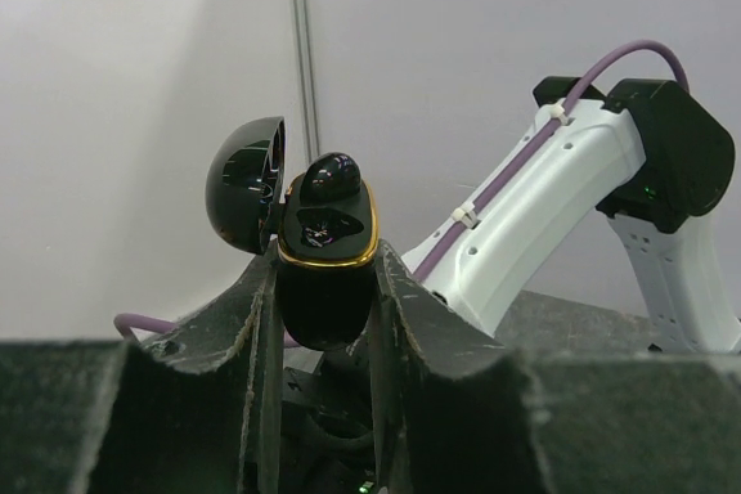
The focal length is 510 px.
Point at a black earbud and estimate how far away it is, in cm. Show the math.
Location: (333, 174)
Edge pixels: (303, 181), (359, 173)
Size in pixels = √((359 − 303)² + (181 − 173)²) = 57 px
Physical size ≈ 1.5 cm
Distance = focal length × physical size ÷ size in pixels = 510 × 1.5 ÷ 57 = 13.4 cm
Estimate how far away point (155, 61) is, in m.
0.837
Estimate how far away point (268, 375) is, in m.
0.090
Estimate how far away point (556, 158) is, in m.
0.313
